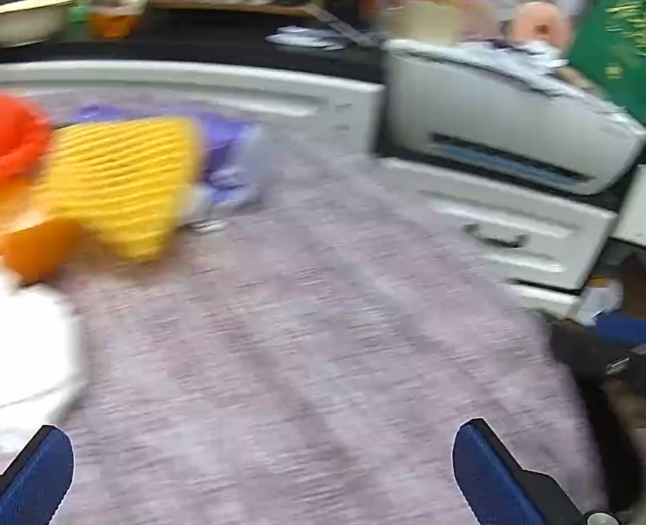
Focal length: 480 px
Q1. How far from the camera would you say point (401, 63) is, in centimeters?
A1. Roughly 60.3cm

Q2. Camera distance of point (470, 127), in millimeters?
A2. Roughly 643mm

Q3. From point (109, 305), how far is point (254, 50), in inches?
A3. Roughly 20.3in

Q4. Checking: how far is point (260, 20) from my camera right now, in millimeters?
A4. Roughly 763mm

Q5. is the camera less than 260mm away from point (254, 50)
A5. No

